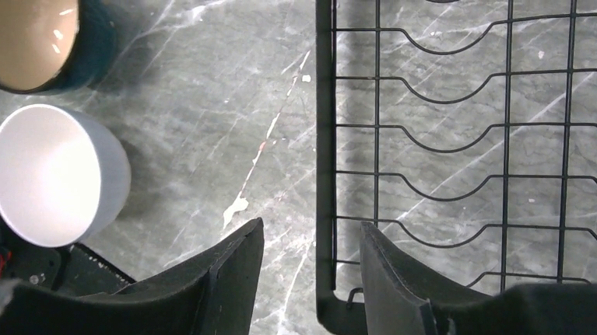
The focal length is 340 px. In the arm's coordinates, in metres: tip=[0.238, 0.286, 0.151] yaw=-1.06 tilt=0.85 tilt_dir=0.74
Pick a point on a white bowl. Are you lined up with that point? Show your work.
White bowl: pixel (58, 162)
Where the gripper would land if it went straight down: (359, 199)
Offset right in the image ≈ -0.285 m
Offset up in the image ≈ 0.033 m
Image right, in the arm's axes = (cos(yaw), sin(yaw)) = (cos(-1.06), sin(-1.06)) = (0.489, -0.872)
Image up, in the arm's axes = (-sin(yaw), cos(yaw)) = (0.872, 0.489)
Move = offset right · image right + offset up · image up = -0.285 · (0.489, -0.872) + 0.033 · (0.872, 0.489) = (-0.111, 0.265) m
Target = tip + move = (0.238, 0.286) + (-0.111, 0.265) = (0.127, 0.551) m
Distance to move = √((-0.111)² + 0.265²) = 0.287 m
Lined up (within 0.02 m)? 0.287 ≥ 0.02, so no
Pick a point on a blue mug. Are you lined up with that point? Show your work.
Blue mug: pixel (51, 38)
Where the gripper would land if it went straight down: (359, 199)
Offset right in the image ≈ -0.290 m
Offset up in the image ≈ 0.151 m
Image right, in the arm's axes = (cos(yaw), sin(yaw)) = (cos(-1.06), sin(-1.06)) = (0.489, -0.872)
Image up, in the arm's axes = (-sin(yaw), cos(yaw)) = (0.872, 0.489)
Move = offset right · image right + offset up · image up = -0.290 · (0.489, -0.872) + 0.151 · (0.872, 0.489) = (-0.010, 0.327) m
Target = tip + move = (0.238, 0.286) + (-0.010, 0.327) = (0.228, 0.613) m
Distance to move = √((-0.010)² + 0.327²) = 0.327 m
Lined up (within 0.02 m)? 0.327 ≥ 0.02, so no
